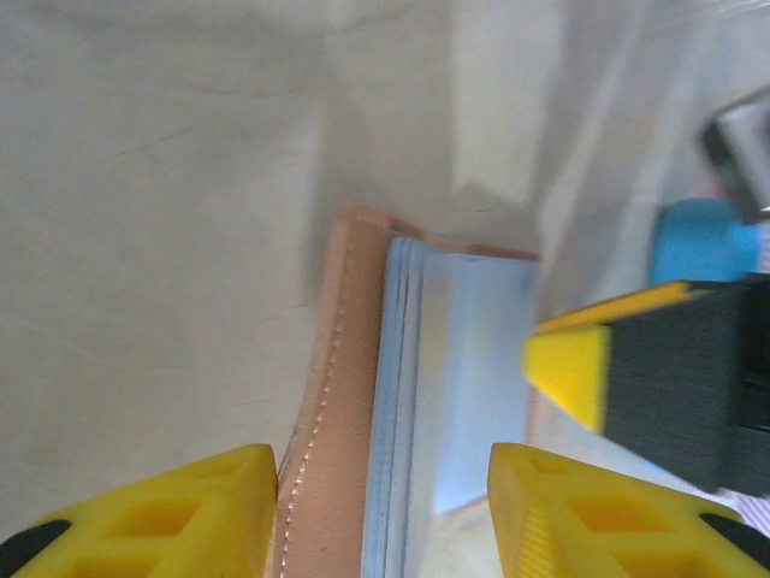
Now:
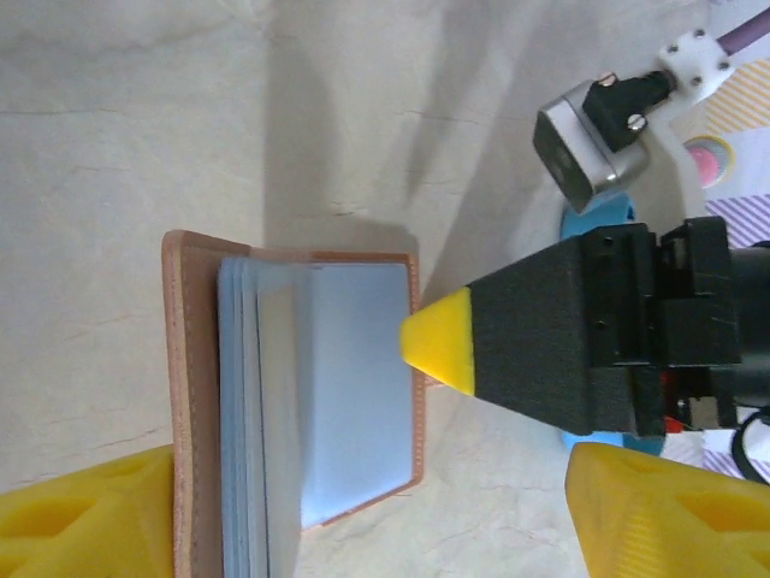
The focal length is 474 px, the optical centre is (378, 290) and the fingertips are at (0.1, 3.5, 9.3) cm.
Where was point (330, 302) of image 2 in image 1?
[477, 297]
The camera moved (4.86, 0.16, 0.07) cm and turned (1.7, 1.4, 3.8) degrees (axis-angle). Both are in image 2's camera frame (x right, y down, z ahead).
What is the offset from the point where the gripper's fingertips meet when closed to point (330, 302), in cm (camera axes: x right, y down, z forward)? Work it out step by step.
Same point in image 1: (477, 297)
Lens distortion: small
Without the rotation = (477, 297) rotated by (-1.7, -1.4, -3.8) degrees = (466, 305)
Disparity in x = 466 − 330 = 136 px
Pixels from centre = 466 − 378 = 88 px
Depth = (focal length × move right − pixels from centre × move ahead) ÷ disparity = (474 × 4.86 − 88 × 0.07) ÷ 136 = (2303.64 − 6.16) ÷ 136 = 2297.48 ÷ 136 = 16.9 cm
Right of the camera = (x − centre x) × depth ÷ focal length = (330 − 378) × 16.9 ÷ 474 = -1.7 cm
Down from the camera = (y − centre y) × depth ÷ focal length = (302 − 290) × 16.9 ÷ 474 = 0.4 cm
Offset = (right, down, depth) − fingertips = (-1.7, 0.4, 16.9) − (0.1, 3.5, 9.3) = (-1.8, -3.1, 7.6) cm
Would closing now pinch that exact spot? no
